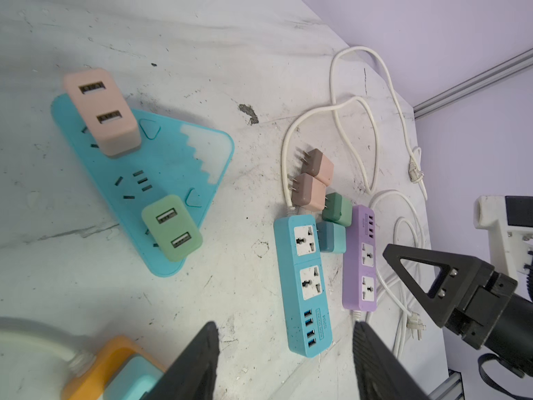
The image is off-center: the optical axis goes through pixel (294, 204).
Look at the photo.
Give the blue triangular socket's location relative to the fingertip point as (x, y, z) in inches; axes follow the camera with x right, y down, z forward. (-4.2, -3.1, 4.1)
